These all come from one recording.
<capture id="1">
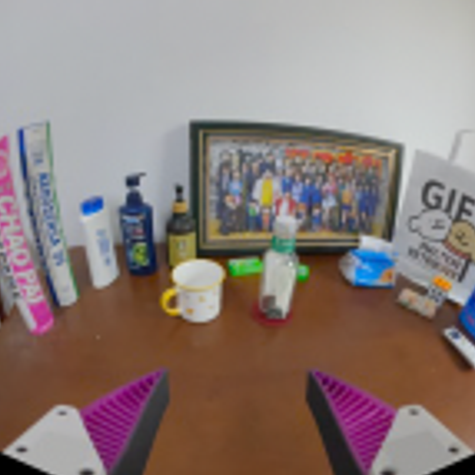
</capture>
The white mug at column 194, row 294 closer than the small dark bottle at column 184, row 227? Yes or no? yes
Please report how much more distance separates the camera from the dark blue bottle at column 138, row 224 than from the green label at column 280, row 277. 10.5 cm
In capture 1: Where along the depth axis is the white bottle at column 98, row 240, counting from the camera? 56.8 cm
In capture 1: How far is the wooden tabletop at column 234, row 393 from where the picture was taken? 39.5 cm
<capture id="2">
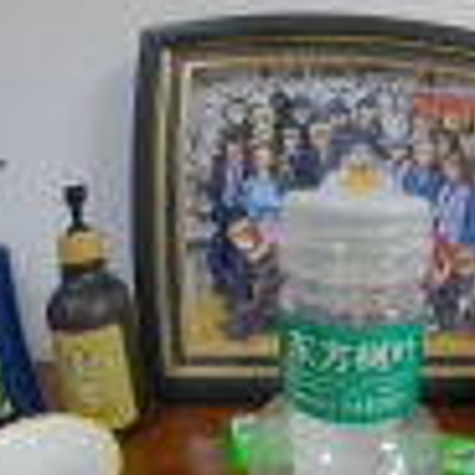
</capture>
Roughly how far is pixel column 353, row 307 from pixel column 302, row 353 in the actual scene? 1.9 cm
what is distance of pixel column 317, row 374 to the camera 10.8 cm
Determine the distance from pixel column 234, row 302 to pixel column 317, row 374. 28.1 cm
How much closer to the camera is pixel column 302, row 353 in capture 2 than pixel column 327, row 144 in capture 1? 60.2 cm
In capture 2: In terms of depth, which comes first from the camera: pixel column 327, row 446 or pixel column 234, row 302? pixel column 327, row 446
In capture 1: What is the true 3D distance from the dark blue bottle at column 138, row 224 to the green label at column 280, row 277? 32.4 cm
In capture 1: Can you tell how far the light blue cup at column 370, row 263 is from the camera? 65.1 cm
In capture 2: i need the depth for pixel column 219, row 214 39.0 cm
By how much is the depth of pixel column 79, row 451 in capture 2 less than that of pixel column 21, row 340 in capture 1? 21.8 cm
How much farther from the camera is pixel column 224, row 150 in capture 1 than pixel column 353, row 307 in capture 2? 59.3 cm
